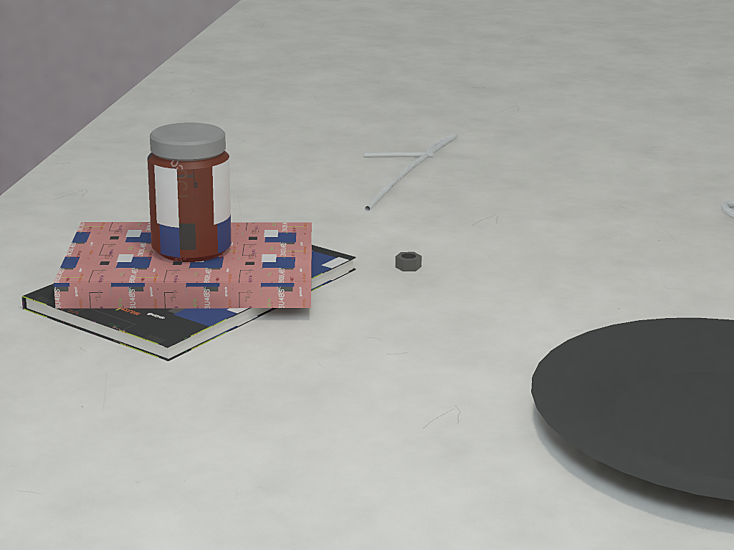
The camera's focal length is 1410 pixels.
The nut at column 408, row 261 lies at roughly 117.2cm from the camera.
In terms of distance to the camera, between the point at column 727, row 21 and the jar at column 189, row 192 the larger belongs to the point at column 727, row 21.
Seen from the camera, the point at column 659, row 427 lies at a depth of 91.7cm.
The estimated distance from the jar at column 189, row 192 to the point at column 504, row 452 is 33.4cm.
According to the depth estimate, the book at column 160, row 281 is 106.1cm from the camera.
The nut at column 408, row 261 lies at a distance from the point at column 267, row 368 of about 21.6cm.
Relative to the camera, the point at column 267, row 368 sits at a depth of 100.0cm.
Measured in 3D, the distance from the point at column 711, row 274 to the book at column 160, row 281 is 45.8cm.
